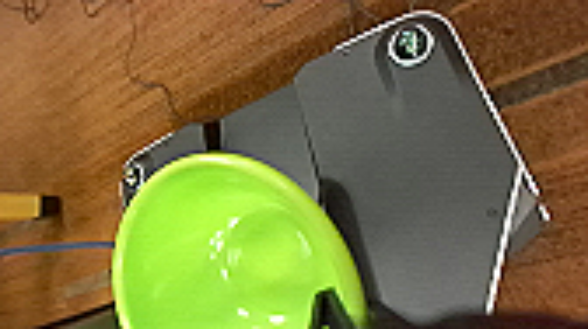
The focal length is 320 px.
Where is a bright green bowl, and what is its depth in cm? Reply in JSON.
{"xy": [257, 246], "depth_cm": 16.3}
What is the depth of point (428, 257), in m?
0.368
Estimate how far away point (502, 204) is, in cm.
34.2
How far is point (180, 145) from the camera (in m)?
0.607
